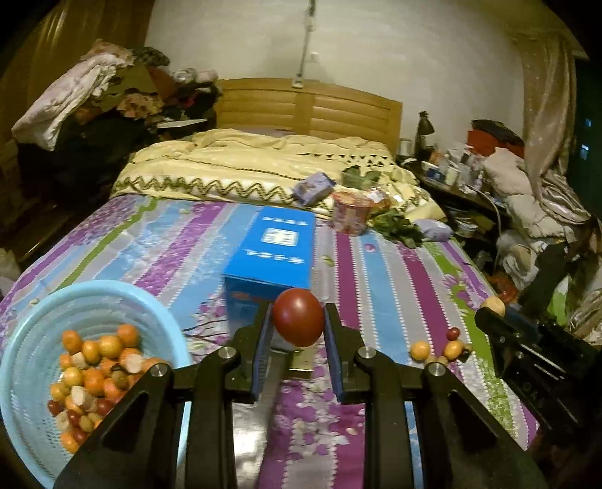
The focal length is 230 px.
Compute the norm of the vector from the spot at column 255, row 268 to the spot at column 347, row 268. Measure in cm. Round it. 37
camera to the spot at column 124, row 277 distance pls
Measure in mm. 409
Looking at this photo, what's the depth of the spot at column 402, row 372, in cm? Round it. 7
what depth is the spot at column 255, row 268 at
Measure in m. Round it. 0.22
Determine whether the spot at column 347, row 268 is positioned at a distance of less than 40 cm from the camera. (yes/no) No
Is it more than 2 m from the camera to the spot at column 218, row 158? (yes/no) No
